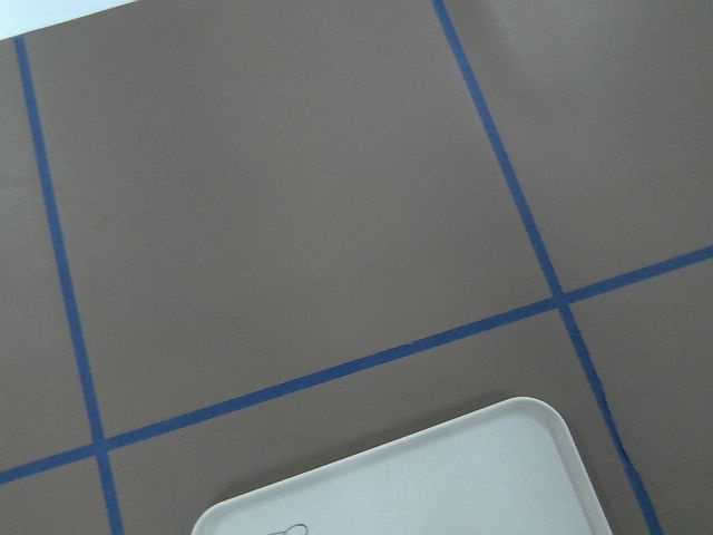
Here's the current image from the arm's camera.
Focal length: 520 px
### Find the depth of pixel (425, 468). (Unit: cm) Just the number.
41.1

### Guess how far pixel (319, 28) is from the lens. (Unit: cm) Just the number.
50.0

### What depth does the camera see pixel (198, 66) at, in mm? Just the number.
495

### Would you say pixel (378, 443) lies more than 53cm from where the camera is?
No.

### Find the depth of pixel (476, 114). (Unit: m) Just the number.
0.477

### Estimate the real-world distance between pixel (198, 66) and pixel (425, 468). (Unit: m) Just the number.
0.416

